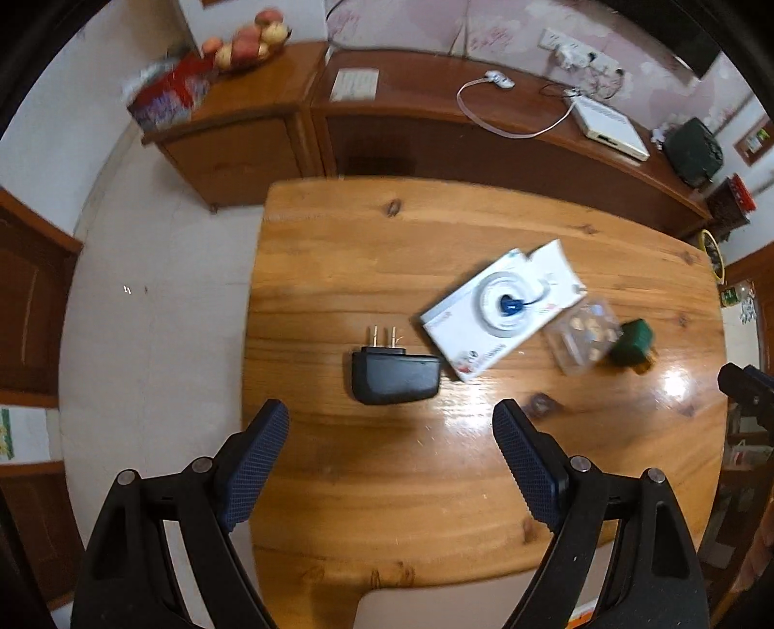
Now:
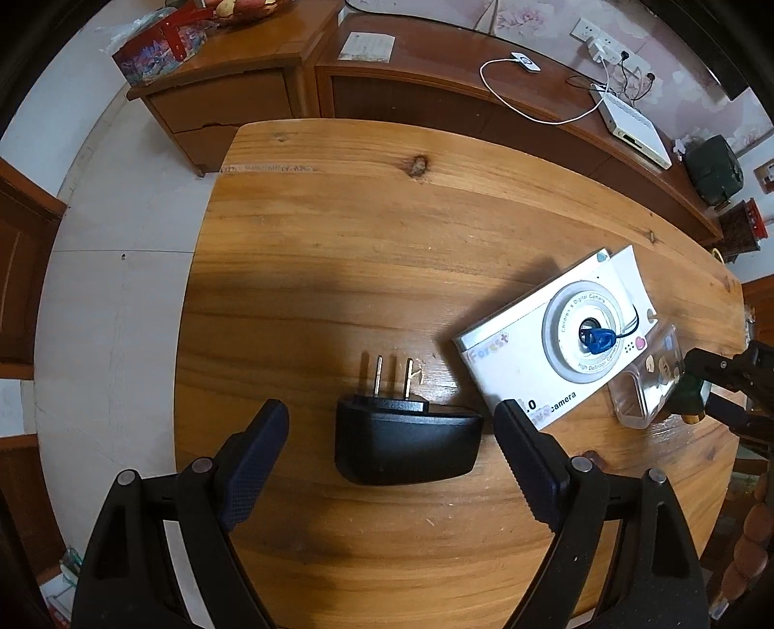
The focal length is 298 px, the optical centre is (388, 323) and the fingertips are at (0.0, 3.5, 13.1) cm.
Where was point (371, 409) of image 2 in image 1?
[368, 353]
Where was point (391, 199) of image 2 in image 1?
[377, 232]
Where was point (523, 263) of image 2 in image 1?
[469, 264]
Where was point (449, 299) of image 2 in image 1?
[418, 292]
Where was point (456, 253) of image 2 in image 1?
[422, 263]
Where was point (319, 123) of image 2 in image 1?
[325, 183]
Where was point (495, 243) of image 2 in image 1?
[448, 253]
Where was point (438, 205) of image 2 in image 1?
[408, 232]
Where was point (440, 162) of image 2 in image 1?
[409, 203]
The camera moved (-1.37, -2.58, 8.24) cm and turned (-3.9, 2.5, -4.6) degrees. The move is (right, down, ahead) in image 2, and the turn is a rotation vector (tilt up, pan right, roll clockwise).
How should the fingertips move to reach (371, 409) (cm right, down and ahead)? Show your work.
In image 1: (368, 353)
Lens distortion: small
Corrected for the turn = (368, 353) rotated by (3.9, -2.5, 4.6) degrees = (353, 330)
Parallax in y = 330 - 409 = -79 px
Pixels from centre = 330 - 323 = 7 px
Depth = (focal length * move down - pixels from centre * move ahead) / parallax = (298 * (-2.58) - 7 * 8.24) / (-79) = (-768.84 - 57.68) / (-79) = -826.52 / (-79) = 10.5 cm
Right of the camera = (x - centre x) * depth / focal length = (371 - 388) * 10.5 / 298 = -0.6 cm
Down from the camera = (y - centre y) * depth / focal length = (409 - 323) * 10.5 / 298 = 3.0 cm
From the fingertips = (right, down, depth) - fingertips = (-0.6, 3.0, 10.5) - (0.0, 3.5, 13.1) = (-0.6, -0.5, -2.6) cm
Between the fingers? maybe
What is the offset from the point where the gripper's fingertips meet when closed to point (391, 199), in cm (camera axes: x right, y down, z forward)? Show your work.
In image 1: (377, 232)
Lens distortion: small
Corrected for the turn = (377, 232) rotated by (3.9, -2.5, 4.6) degrees = (372, 208)
Parallax in x = 372 - 391 = -19 px
Pixels from centre = 372 - 388 = -16 px
Depth = (focal length * move right - pixels from centre * move ahead) / parallax = (298 * (-1.37) - (-16) * 8.24) / (-19) = (-408.26 - (-131.84)) / (-19) = -276.42 / (-19) = 14.5 cm
Right of the camera ≈ 0.1 cm
Down from the camera ≈ -6.4 cm
From the fingertips = (right, down, depth) - fingertips = (0.1, -6.4, 14.5) - (0.0, 3.5, 13.1) = (0.1, -9.9, 1.4) cm
Between the fingers? no
